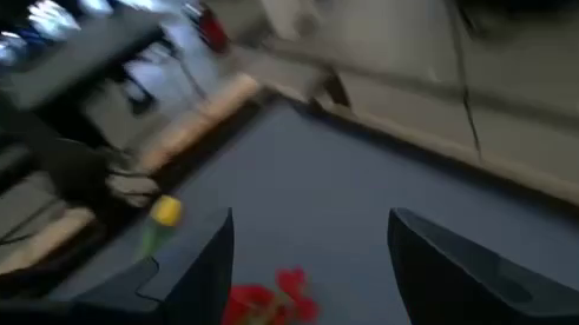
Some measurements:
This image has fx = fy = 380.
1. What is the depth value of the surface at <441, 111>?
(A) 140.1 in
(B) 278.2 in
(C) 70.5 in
C
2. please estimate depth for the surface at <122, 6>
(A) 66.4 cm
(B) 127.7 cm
B
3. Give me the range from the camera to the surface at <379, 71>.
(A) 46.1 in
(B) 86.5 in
B
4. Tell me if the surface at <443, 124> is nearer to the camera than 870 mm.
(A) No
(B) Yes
A
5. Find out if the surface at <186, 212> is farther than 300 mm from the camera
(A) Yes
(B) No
A
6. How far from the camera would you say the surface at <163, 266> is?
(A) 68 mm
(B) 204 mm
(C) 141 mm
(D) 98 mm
A
